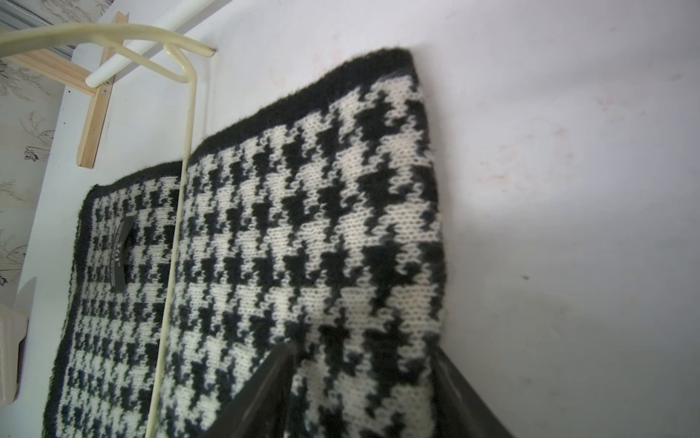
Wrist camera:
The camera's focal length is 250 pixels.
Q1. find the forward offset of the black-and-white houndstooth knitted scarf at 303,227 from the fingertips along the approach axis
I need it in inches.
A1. Around 1.3 inches forward.

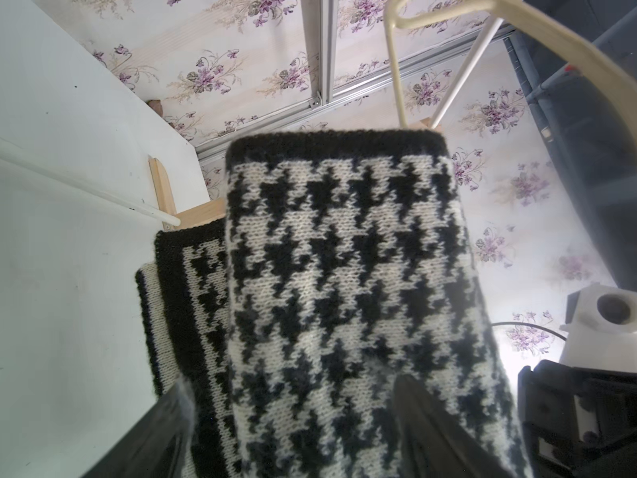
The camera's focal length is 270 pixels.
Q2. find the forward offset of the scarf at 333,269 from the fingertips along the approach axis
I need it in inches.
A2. Around 1.2 inches forward.

